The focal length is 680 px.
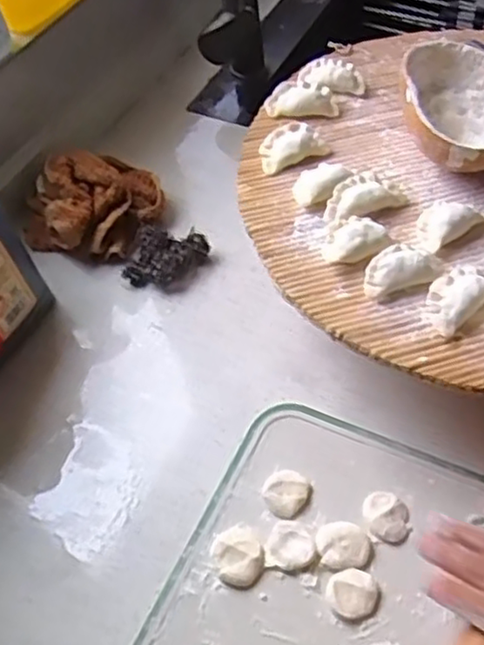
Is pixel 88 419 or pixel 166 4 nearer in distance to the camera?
pixel 88 419

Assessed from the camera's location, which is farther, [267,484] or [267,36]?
[267,36]

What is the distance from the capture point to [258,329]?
2.081ft

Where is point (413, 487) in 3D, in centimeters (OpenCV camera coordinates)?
(13.3, 12.6, 52.2)

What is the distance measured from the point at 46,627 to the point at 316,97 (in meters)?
0.46

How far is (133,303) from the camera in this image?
0.66 metres

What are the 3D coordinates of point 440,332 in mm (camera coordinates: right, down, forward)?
(136, 7, 453)

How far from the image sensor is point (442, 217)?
49.7cm

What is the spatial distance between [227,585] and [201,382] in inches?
6.75

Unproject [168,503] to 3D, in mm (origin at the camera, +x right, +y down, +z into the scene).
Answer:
(-53, 136, 549)

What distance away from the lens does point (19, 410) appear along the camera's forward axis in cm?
61.4

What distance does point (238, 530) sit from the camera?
0.52m

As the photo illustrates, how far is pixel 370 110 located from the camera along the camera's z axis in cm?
60.3

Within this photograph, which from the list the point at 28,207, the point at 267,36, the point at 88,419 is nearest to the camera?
the point at 88,419

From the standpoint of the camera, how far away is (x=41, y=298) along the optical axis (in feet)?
2.18

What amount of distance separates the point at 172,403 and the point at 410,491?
8.31 inches

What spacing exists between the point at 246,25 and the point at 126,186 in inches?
10.41

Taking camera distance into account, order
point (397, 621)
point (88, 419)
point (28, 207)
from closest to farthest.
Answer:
1. point (397, 621)
2. point (88, 419)
3. point (28, 207)

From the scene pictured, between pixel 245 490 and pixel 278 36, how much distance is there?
27.24 inches

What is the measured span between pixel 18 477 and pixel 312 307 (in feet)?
0.89

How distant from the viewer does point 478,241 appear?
1.654ft

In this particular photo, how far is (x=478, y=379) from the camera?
0.44m
